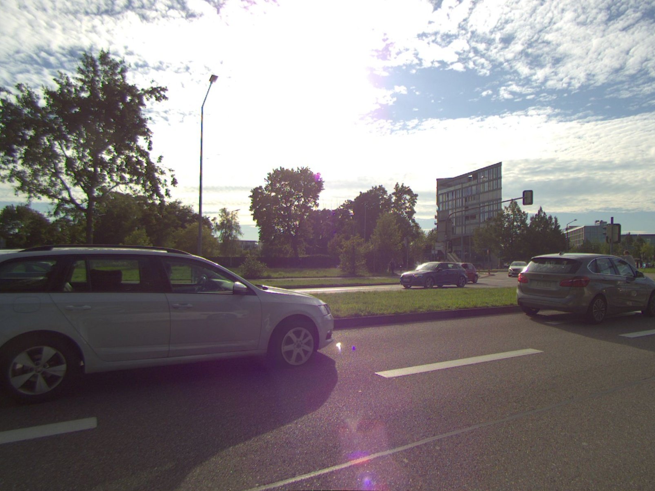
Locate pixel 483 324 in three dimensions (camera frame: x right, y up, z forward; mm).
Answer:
(3216, -1562, 8197)

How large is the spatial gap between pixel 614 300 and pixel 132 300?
10282 millimetres

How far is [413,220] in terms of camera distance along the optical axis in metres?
73.0

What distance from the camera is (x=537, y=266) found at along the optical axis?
956 cm

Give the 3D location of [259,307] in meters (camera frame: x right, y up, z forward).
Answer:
(-0.83, -0.72, 4.94)

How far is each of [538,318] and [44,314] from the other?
9288 mm

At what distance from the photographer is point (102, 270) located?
487 centimetres

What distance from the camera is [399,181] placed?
76569 millimetres

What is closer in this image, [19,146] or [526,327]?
[526,327]

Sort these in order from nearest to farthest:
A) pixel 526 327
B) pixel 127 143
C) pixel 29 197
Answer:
pixel 526 327
pixel 127 143
pixel 29 197

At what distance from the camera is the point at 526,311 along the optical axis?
1001 cm

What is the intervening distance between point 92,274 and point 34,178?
1905 centimetres

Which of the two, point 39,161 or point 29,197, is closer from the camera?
point 39,161

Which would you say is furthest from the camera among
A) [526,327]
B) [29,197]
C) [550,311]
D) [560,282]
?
[29,197]

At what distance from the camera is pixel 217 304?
472cm

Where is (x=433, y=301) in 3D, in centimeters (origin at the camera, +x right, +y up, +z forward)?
(267, -136, 1005)

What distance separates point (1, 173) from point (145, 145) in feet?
22.9

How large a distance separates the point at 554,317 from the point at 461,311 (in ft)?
6.73

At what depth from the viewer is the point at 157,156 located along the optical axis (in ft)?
74.9

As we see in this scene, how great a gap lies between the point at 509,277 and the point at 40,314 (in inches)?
370

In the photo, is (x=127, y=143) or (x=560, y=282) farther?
(x=127, y=143)

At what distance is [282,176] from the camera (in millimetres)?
78446

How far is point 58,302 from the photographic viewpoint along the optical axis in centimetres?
399
